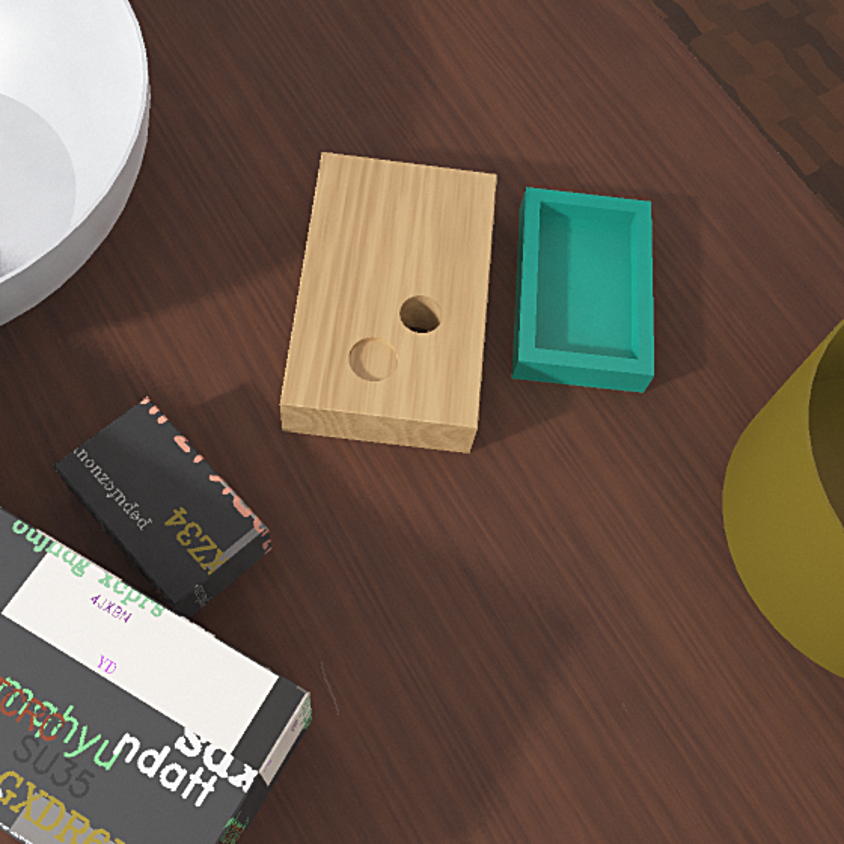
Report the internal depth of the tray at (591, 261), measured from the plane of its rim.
1.0 cm.
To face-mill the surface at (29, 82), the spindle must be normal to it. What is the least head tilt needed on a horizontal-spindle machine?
49 deg.
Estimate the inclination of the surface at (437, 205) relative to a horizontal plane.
0 deg.
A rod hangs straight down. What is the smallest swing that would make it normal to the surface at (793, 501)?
90 deg.
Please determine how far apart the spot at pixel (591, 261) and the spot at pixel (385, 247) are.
10.1 cm.
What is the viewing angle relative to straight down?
25 deg.
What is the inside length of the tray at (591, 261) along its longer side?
7.9 cm.
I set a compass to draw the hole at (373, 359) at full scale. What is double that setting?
2.1 cm.
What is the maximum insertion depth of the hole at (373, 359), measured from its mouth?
0.3 cm.
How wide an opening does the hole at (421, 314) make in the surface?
1.9 cm.
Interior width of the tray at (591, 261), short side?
4.6 cm.
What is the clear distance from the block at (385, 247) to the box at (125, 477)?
3.7 cm.
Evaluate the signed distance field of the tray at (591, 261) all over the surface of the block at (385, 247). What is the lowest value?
1.5 cm.
